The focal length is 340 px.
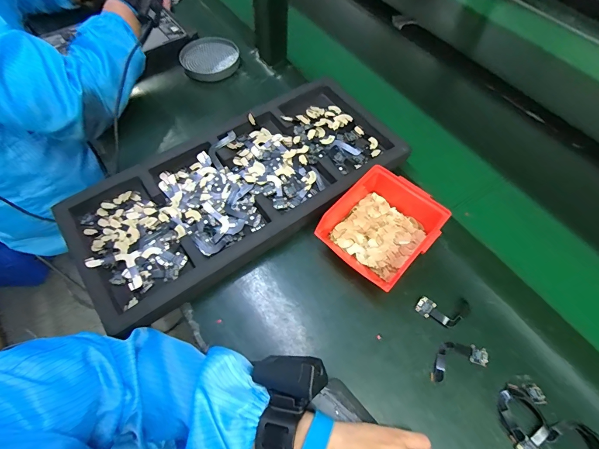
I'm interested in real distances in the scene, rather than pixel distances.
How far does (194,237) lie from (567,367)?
0.49 meters

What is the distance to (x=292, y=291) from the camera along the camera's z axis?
17.68 inches

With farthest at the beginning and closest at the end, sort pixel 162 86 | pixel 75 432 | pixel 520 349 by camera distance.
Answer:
pixel 162 86, pixel 520 349, pixel 75 432

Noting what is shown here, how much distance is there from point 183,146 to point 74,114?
0.547 ft

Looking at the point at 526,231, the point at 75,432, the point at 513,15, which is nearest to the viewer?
the point at 75,432

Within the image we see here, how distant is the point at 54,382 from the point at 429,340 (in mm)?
386

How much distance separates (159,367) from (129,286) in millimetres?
122

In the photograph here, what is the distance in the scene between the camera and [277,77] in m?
0.66

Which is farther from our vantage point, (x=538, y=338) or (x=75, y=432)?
(x=538, y=338)

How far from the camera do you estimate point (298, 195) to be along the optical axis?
19.82 inches

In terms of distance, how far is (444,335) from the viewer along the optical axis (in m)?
0.42

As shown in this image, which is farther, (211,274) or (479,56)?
(479,56)

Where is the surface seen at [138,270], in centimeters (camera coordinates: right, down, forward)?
(-20.9, 5.9, 43.8)

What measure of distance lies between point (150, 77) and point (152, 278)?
446 mm

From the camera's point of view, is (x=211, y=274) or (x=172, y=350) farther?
(x=211, y=274)

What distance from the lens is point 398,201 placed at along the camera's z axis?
496 mm

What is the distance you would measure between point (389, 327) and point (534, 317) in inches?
7.42

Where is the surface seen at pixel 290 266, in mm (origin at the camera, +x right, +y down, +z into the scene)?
(-12, 58, 469)

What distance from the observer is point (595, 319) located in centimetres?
46.0

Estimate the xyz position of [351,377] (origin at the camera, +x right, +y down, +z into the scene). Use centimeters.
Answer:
(5.9, 17.6, 38.8)

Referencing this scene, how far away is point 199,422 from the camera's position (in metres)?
0.30

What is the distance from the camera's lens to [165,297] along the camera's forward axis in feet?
1.33

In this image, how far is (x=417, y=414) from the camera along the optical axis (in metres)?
0.37
